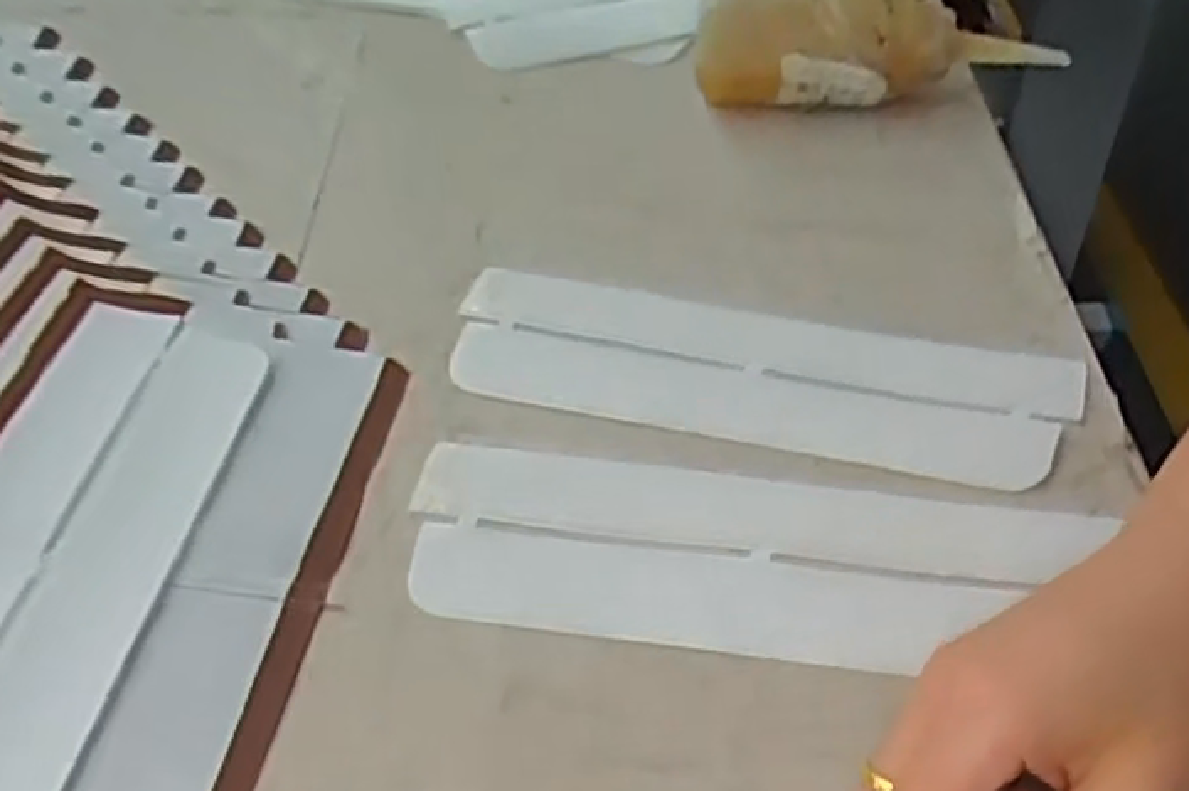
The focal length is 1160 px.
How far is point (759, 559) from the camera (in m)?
0.36
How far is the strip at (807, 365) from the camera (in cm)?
41.6
